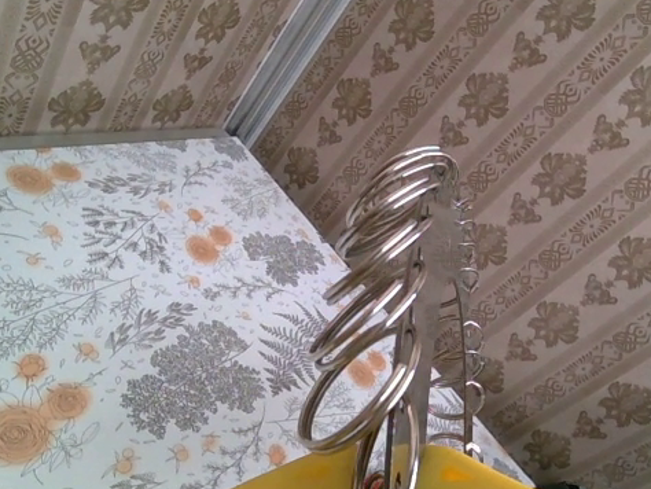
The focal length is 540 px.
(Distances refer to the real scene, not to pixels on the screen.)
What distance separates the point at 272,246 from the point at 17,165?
11.51 inches

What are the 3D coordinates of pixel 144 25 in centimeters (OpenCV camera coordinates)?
(-19.6, -23.9, 61.7)

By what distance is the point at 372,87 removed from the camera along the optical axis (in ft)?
2.520

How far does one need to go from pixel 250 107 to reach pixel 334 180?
0.573 ft

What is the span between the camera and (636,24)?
579 millimetres

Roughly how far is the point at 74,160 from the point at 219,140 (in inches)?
9.33

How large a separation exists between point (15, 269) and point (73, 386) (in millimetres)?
121

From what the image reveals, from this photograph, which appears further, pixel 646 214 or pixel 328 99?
pixel 328 99

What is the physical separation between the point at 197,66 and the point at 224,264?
0.275 metres

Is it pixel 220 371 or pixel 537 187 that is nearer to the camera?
pixel 220 371

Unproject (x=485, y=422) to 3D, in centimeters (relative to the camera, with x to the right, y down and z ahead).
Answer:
(24.1, 26.8, 77.3)

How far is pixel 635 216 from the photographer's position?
24.20 inches

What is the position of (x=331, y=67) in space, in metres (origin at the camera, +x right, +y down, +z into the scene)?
(0.011, -0.257, 0.798)

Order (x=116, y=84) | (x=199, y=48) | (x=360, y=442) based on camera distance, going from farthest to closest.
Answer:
(x=199, y=48), (x=116, y=84), (x=360, y=442)

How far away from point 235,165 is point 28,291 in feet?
1.229

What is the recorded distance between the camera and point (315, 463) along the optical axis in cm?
8.1

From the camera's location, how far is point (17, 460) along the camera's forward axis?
1.249ft

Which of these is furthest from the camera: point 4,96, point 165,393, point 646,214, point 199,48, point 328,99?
point 328,99

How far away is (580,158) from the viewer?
0.636m

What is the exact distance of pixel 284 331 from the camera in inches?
24.38

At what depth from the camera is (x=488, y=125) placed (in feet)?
2.264

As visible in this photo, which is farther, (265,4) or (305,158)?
(305,158)

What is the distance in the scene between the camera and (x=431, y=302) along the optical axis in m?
0.093
